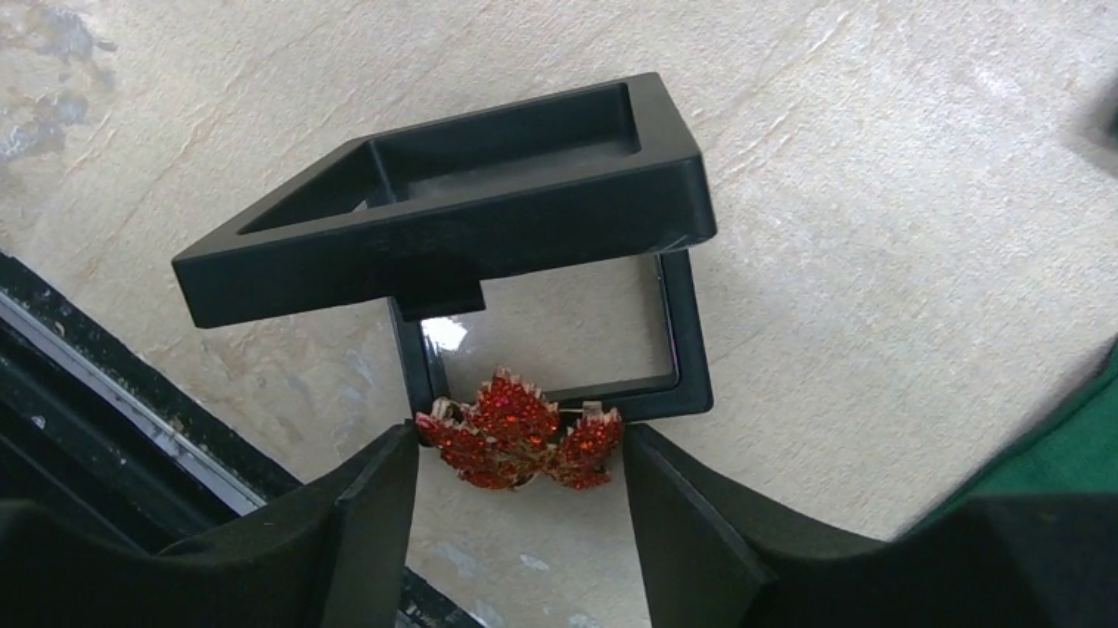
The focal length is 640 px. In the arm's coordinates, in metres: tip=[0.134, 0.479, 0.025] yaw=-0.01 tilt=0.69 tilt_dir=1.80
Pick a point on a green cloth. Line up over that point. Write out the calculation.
Green cloth: pixel (1077, 454)
Spot straight below the gripper: (520, 439)
Offset right in the image: about 0.118 m
Offset up in the image: about 0.000 m
Image right, in the arm's axes = (cos(yaw), sin(yaw)) = (cos(-0.01), sin(-0.01)) = (1.000, -0.010)
Image up, in the arm's axes = (-sin(yaw), cos(yaw)) = (0.010, 1.000)
Move = offset right * image right + offset up * image up = 0.118 * (1.000, -0.010) + 0.000 * (0.010, 1.000) = (0.118, -0.001) m
Target = tip + move = (0.134, 0.479) + (0.118, -0.001) = (0.252, 0.478) m
Distance to move = sqrt(0.118^2 + (-0.001)^2) = 0.118 m
Lined up to begin with (within 0.02 m)? 0.118 >= 0.02, so no
